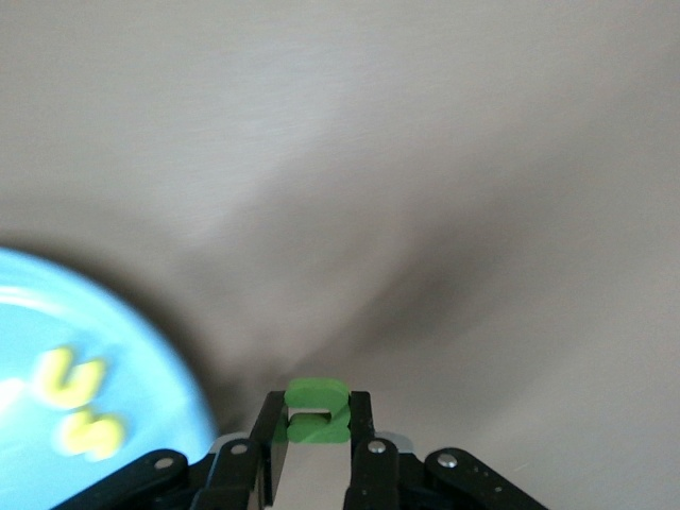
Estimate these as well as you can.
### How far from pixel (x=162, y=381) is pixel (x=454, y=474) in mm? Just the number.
127

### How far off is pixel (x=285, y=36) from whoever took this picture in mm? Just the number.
164

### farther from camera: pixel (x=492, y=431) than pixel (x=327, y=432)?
Yes.

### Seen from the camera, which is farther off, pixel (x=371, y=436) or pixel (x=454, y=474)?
pixel (x=371, y=436)

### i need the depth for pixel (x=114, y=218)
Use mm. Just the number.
174

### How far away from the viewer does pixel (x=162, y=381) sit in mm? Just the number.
175

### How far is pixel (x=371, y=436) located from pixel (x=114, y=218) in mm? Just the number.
137

